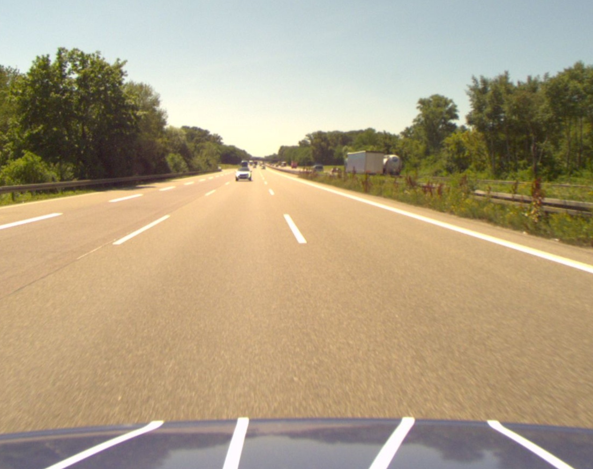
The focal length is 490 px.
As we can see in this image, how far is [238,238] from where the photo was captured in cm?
1130

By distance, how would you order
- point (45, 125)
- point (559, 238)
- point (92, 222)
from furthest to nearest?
point (45, 125), point (92, 222), point (559, 238)

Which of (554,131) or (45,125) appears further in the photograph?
(554,131)

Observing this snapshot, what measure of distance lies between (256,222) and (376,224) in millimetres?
3411

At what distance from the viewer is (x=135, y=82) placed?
5091 centimetres

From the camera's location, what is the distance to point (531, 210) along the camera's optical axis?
41.9 ft

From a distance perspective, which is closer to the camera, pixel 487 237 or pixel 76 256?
pixel 76 256

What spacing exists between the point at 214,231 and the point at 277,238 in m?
2.23

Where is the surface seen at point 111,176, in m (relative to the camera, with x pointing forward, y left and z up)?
(40.86, 16.46, 5.07)

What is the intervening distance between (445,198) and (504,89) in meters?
49.0

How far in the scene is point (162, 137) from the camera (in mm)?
65313

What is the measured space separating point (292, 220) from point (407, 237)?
13.9 feet

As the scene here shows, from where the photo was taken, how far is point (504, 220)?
551 inches

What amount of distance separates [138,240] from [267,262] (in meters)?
3.75

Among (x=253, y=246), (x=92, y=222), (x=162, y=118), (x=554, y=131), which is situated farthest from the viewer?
(x=162, y=118)

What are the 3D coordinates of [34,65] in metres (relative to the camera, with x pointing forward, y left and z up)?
(33.71, 20.02, 12.72)

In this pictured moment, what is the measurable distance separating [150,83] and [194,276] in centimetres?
5490

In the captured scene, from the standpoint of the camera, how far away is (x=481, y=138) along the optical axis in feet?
248

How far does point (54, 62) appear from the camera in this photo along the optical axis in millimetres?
34203

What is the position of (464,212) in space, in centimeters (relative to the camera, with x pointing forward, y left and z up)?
(1543, -494, 74)

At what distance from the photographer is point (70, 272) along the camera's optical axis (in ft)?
24.9

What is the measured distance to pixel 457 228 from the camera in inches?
524

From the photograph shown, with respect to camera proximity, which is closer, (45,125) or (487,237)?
(487,237)
